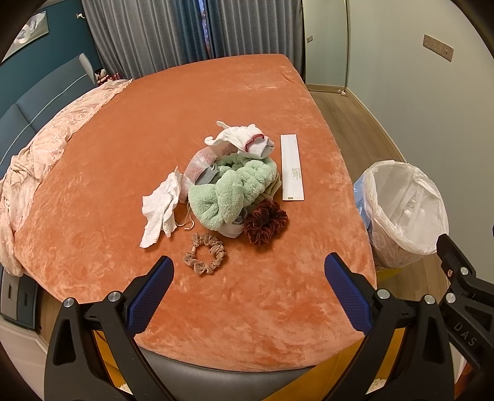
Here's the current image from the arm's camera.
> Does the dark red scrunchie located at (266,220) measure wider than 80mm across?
Nope
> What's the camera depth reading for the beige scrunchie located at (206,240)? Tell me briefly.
The camera is 328mm from the beige scrunchie located at (206,240).
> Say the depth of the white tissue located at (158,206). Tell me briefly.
It's roughly 362mm from the lens.
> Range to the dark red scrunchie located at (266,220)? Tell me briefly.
318mm.
